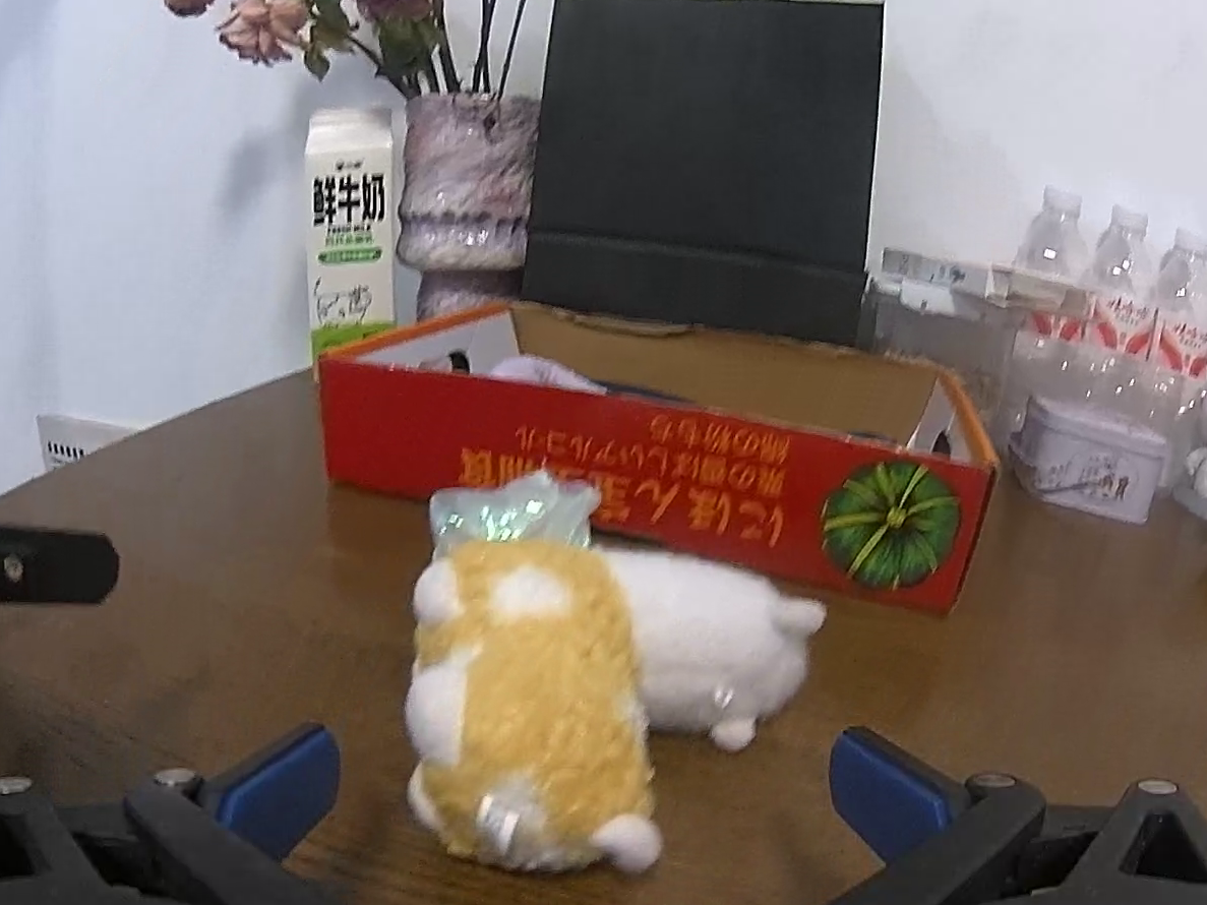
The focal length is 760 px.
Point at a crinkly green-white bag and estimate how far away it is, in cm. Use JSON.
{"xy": [511, 514], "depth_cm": 24.7}
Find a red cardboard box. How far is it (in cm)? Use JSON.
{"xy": [655, 482], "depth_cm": 32.8}
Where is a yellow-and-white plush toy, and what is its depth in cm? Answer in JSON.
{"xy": [576, 685], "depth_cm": 17.0}
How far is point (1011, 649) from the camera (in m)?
0.28
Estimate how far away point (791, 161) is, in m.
0.45
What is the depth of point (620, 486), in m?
0.34
